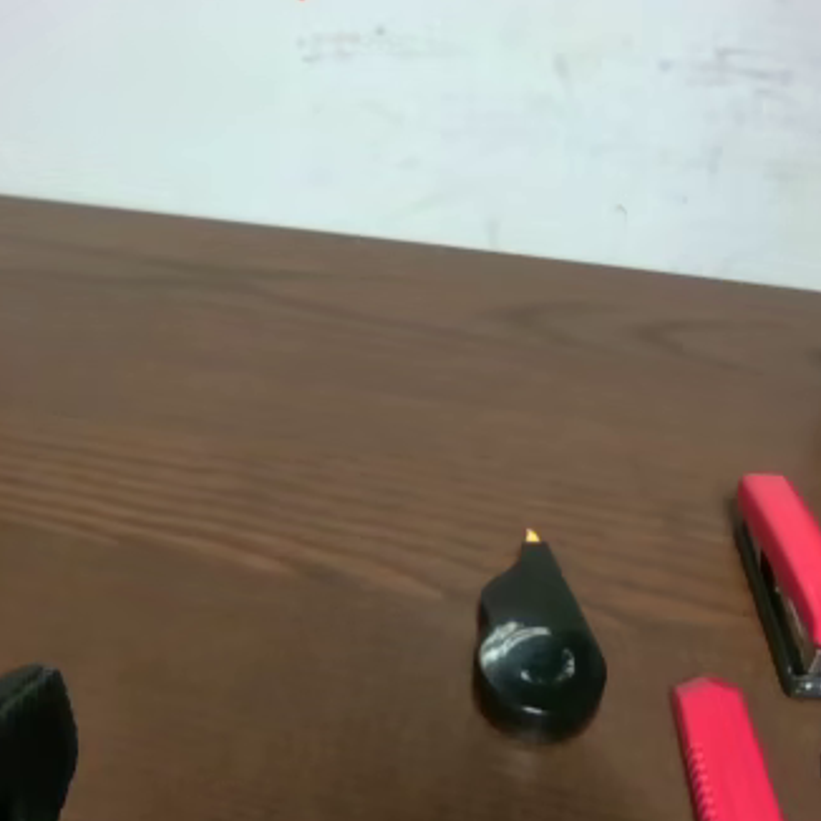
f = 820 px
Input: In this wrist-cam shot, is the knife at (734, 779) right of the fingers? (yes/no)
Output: Yes
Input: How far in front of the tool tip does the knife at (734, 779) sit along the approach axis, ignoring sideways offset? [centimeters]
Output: Approximately 11 centimeters
